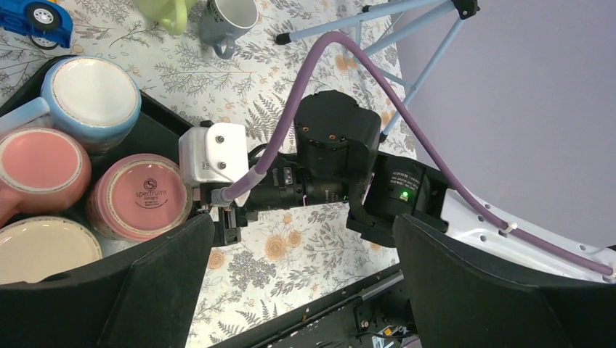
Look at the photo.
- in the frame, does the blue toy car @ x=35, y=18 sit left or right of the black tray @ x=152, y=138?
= left
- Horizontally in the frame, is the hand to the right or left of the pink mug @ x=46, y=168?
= right
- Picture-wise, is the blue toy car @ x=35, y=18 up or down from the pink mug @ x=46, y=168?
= up
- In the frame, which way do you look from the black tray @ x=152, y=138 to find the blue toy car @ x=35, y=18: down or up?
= up
